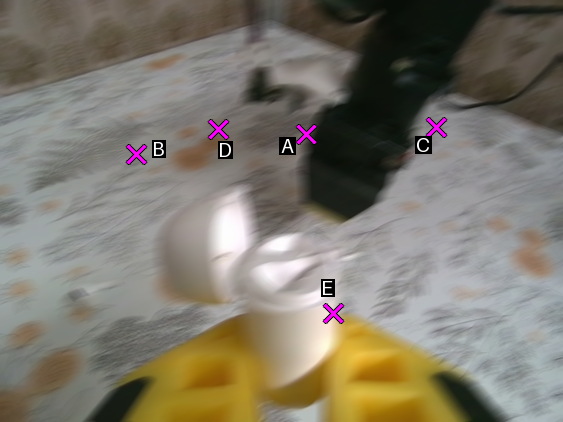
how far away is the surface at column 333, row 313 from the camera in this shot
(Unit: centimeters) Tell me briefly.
Around 6.9 cm.
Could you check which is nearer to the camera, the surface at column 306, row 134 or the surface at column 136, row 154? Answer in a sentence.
The surface at column 136, row 154 sits closer.
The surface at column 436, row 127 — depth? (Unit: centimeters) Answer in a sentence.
It's about 54.7 cm away.
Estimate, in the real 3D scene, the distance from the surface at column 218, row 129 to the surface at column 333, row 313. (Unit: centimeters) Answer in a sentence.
I get 43.0 cm.
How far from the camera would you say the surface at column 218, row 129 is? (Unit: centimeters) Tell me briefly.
Roughly 46.6 cm.
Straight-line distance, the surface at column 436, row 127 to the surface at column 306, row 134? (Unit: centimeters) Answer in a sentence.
They're about 22.3 cm apart.
